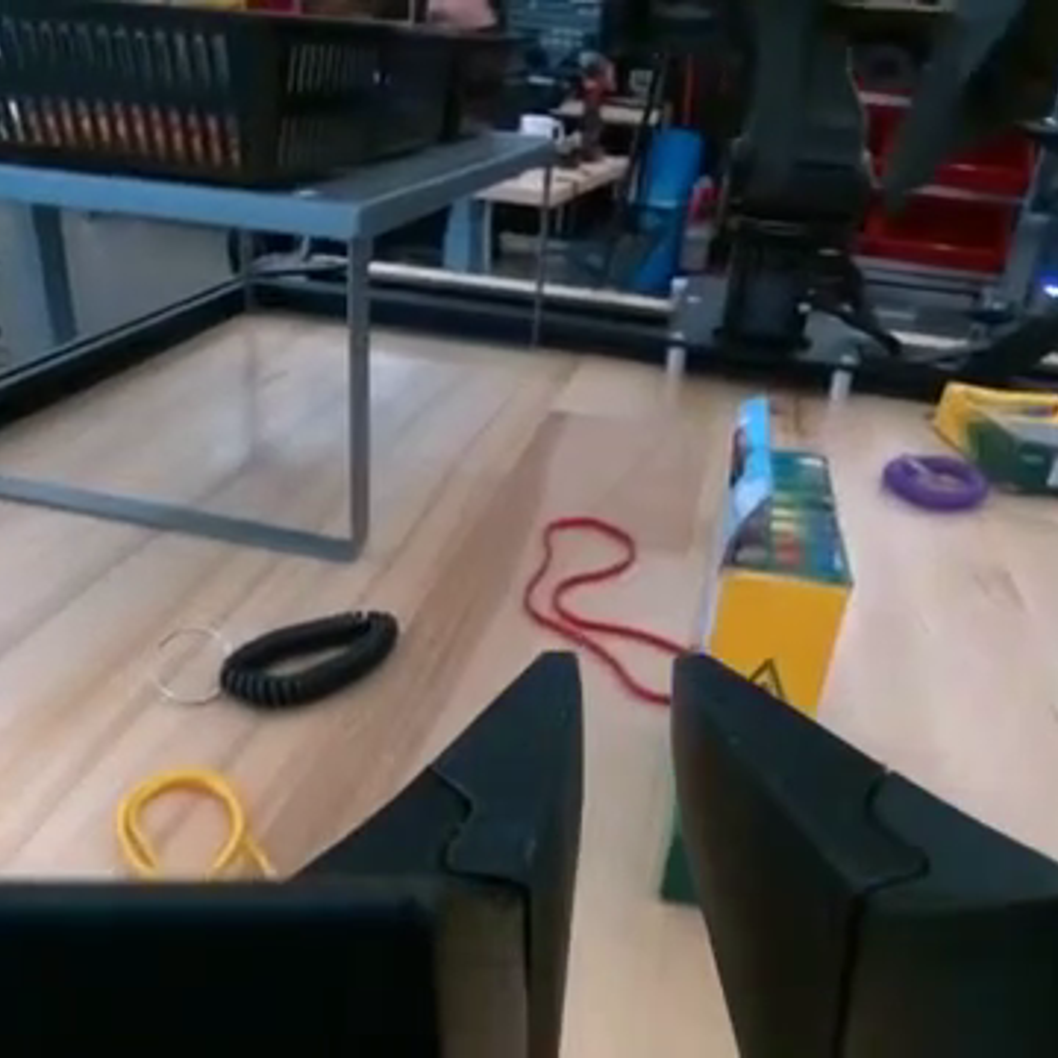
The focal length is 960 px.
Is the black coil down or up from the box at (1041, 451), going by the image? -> down
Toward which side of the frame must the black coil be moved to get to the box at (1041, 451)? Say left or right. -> right
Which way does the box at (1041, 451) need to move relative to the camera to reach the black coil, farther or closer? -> closer
